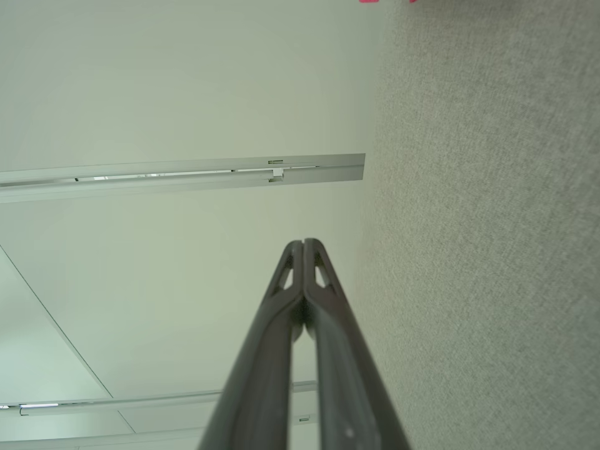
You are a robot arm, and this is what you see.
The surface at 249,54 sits 49.8 cm from the camera.
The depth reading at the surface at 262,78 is 51.8 cm.
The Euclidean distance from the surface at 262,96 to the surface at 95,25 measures 27.4 cm.
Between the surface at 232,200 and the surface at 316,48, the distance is 34.0 cm.
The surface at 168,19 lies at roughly 46.2 cm from the camera.
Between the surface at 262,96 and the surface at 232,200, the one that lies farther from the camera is the surface at 232,200.
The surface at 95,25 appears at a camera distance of 45.2 cm.
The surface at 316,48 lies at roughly 51.1 cm from the camera.
